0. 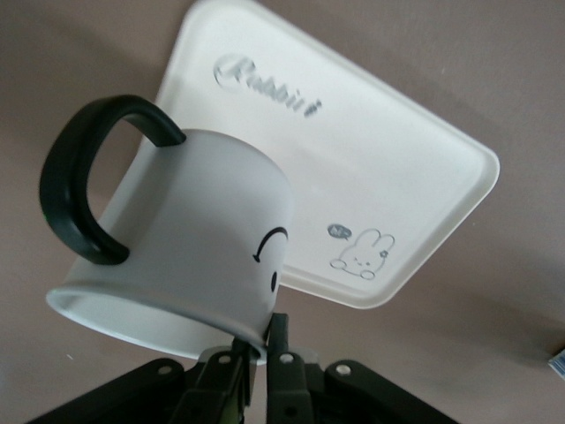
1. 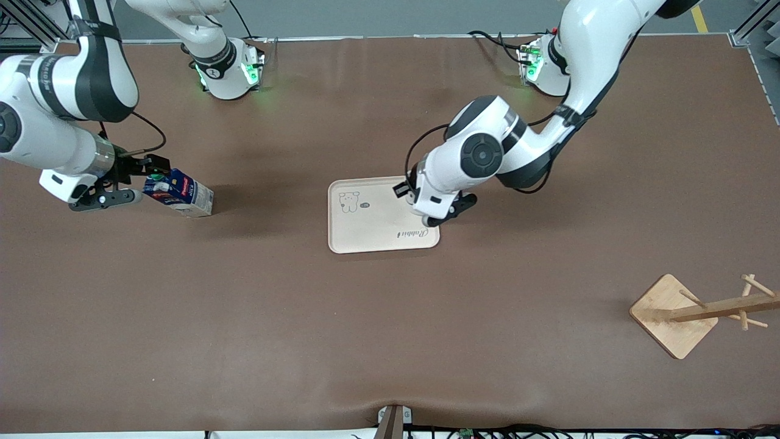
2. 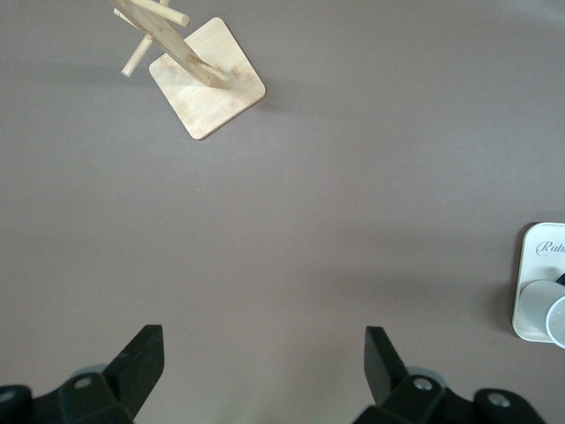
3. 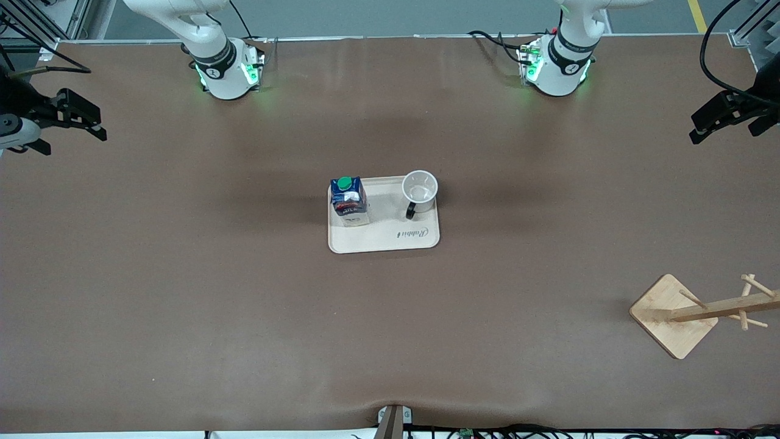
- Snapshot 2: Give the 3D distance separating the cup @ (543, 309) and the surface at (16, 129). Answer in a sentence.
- They're about 0.996m apart.
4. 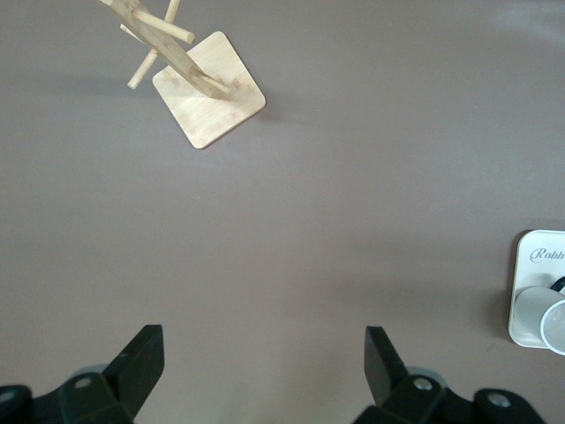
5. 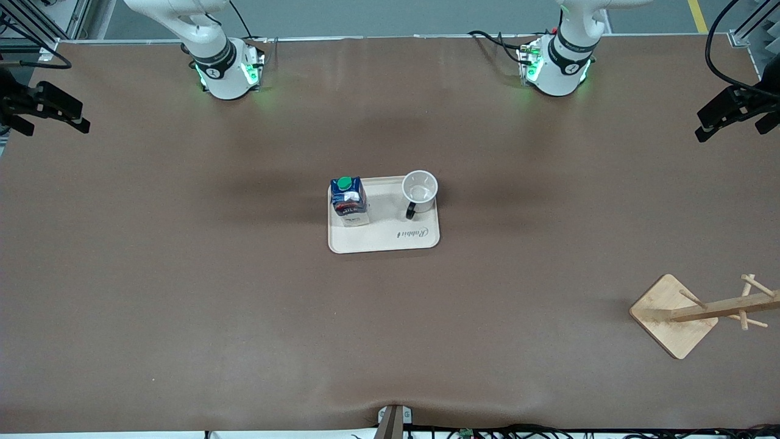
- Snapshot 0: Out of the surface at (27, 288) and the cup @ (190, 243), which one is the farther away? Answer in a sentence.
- That would be the surface at (27, 288).
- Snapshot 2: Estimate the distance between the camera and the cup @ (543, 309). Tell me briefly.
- Depth: 0.557m.
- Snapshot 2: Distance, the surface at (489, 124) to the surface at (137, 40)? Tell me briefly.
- Approximately 0.649m.
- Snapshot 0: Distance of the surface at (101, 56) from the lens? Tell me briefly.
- Around 0.243m.
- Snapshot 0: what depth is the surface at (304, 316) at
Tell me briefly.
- Approximately 0.416m.
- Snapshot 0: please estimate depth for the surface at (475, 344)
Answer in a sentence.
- Its depth is about 0.488m.
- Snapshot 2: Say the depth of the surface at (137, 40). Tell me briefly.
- Roughly 0.618m from the viewpoint.
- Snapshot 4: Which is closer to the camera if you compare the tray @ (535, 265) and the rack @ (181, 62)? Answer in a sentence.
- I'd say the rack.
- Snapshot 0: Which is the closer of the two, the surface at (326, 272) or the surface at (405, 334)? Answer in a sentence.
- That would be the surface at (326, 272).
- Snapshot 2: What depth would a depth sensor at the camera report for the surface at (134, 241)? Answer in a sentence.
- It's 0.660m away.
